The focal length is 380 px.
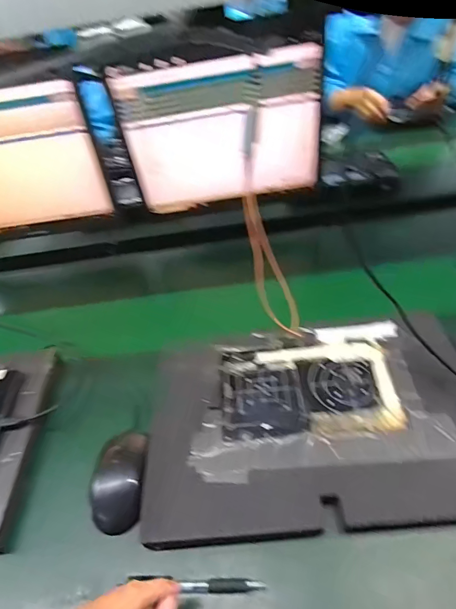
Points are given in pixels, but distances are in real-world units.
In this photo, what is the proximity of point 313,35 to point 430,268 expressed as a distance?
1.326 ft

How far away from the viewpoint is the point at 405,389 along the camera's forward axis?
461 mm

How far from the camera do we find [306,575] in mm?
374

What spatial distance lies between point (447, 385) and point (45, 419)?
505 millimetres

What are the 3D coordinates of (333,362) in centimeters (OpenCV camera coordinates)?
(13.6, 7.5, 49.7)

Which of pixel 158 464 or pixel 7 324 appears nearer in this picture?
pixel 158 464

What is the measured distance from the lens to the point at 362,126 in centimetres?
109.9

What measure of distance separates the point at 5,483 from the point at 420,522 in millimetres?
449

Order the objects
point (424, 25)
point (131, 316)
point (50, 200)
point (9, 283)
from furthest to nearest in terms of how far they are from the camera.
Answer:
point (424, 25), point (50, 200), point (9, 283), point (131, 316)

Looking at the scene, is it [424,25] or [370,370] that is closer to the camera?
[370,370]

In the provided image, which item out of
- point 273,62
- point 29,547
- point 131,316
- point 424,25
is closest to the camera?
point 29,547

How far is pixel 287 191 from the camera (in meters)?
0.78

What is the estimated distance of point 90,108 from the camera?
67.3 cm

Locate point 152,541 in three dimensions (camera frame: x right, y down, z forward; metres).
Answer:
(-0.074, 0.233, 0.379)

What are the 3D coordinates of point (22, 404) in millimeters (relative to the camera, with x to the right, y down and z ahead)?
(-268, 130, 499)

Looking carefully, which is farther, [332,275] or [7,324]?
[332,275]

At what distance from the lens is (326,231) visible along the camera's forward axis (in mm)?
840

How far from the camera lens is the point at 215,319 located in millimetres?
800

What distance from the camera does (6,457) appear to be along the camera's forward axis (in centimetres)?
46.1

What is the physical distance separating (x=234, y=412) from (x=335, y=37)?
1.16 meters

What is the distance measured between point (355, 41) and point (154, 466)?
4.192 feet

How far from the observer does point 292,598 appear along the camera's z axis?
1.192 feet

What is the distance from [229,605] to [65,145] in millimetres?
914
